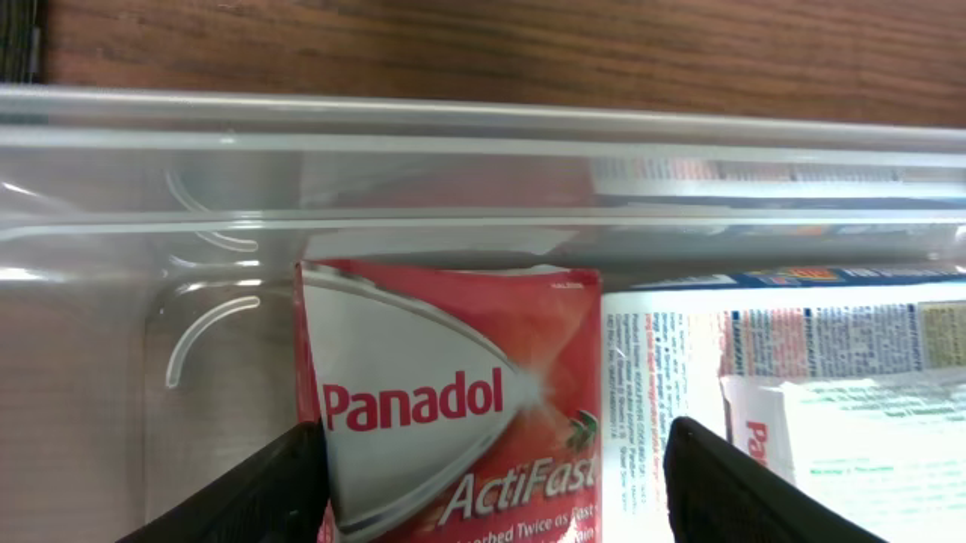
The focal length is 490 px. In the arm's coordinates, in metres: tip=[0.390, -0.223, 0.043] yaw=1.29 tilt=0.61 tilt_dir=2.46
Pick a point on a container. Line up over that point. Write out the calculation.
Container: pixel (175, 190)
Spot straight below the gripper: (476, 441)
Offset right in the picture ≈ -0.072 m
Offset up in the picture ≈ 0.058 m
Picture right, in the arm's axes = (cos(yaw), sin(yaw)) = (cos(1.29), sin(1.29)) = (0.277, 0.961)
Picture up, in the arm's axes = (-sin(yaw), cos(yaw)) = (-0.961, 0.277)
Move = offset right × picture right + offset up × picture up = -0.072 × (0.277, 0.961) + 0.058 × (-0.961, 0.277) = (-0.076, -0.053) m
Target = tip + move = (0.390, -0.223) + (-0.076, -0.053) = (0.314, -0.276) m
Distance to move = √((-0.076)² + (-0.053)²) = 0.093 m
Already lined up (within 0.02 m)? 0.093 ≥ 0.02, so no
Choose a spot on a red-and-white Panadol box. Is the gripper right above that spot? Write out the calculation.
Red-and-white Panadol box: pixel (450, 355)
Spot straight below the gripper: (476, 441)
Offset right in the picture ≈ -0.005 m
Offset up in the picture ≈ 0.017 m
Picture right, in the arm's axes = (cos(yaw), sin(yaw)) = (cos(1.29), sin(1.29)) = (0.277, 0.961)
Picture up, in the arm's axes = (-sin(yaw), cos(yaw)) = (-0.961, 0.277)
Move = offset right × picture right + offset up × picture up = -0.005 × (0.277, 0.961) + 0.017 × (-0.961, 0.277) = (-0.018, 0.000) m
Target = tip + move = (0.390, -0.223) + (-0.018, 0.000) = (0.372, -0.223) m
Distance to move = √((-0.018)² + 0.000²) = 0.018 m
Lined up (within 0.02 m)? 0.018 < 0.02, so yes
